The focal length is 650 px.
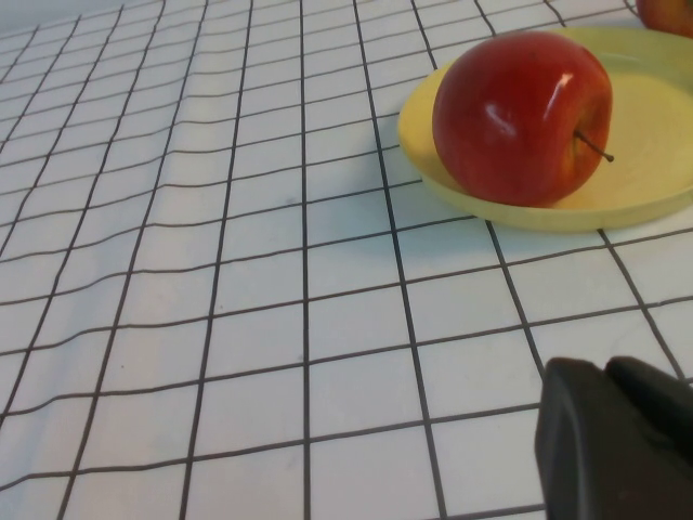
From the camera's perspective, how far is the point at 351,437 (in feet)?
0.851

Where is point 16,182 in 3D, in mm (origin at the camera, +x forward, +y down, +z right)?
(469, -62, -231)

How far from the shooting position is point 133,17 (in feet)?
2.230

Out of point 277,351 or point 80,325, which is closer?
point 277,351

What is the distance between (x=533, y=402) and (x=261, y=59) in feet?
1.281

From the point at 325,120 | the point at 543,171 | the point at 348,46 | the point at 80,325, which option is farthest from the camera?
the point at 348,46

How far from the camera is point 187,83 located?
20.91 inches

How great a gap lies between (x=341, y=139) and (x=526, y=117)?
0.163m

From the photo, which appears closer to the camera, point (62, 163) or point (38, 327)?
point (38, 327)

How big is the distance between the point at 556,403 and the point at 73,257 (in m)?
0.349

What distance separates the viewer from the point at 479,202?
317mm

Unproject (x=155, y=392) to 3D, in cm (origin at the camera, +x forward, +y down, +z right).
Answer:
(29.8, 5.6, -8.5)

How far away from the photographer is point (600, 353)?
0.867ft

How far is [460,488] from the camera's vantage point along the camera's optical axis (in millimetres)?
235

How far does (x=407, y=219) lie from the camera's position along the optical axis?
0.351m

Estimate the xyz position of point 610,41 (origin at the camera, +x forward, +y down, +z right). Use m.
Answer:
(0.415, -0.143, 0.168)

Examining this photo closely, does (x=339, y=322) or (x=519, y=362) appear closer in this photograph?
(x=519, y=362)

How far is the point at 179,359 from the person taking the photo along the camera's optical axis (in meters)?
0.310

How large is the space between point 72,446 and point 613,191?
281 millimetres

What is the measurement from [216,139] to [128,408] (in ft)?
0.734

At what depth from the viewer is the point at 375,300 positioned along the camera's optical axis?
1.022 ft

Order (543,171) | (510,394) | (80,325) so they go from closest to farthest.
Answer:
1. (510,394)
2. (543,171)
3. (80,325)

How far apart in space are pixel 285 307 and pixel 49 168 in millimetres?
255
